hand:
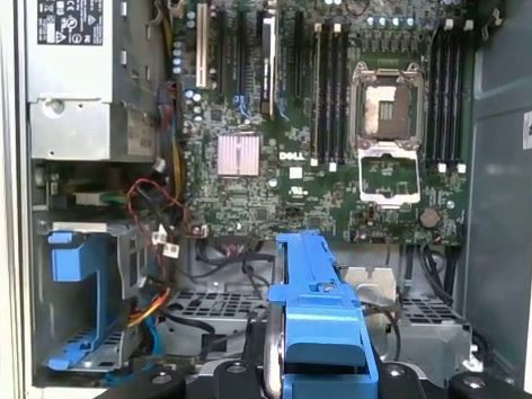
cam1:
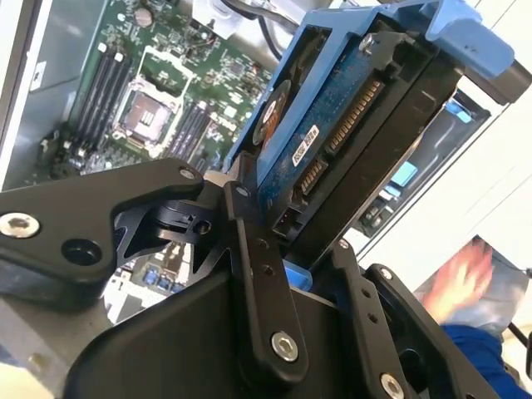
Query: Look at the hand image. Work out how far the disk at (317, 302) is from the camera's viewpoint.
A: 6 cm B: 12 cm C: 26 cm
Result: B
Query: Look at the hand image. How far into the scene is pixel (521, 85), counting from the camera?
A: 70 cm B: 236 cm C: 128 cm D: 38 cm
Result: D
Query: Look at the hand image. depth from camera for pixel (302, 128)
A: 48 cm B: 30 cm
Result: A
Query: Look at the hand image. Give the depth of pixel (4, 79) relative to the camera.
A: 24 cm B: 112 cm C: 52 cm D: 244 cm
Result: C
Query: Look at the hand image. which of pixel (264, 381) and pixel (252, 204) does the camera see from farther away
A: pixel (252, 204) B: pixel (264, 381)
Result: A
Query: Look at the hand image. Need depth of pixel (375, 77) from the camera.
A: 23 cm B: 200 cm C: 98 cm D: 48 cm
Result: D
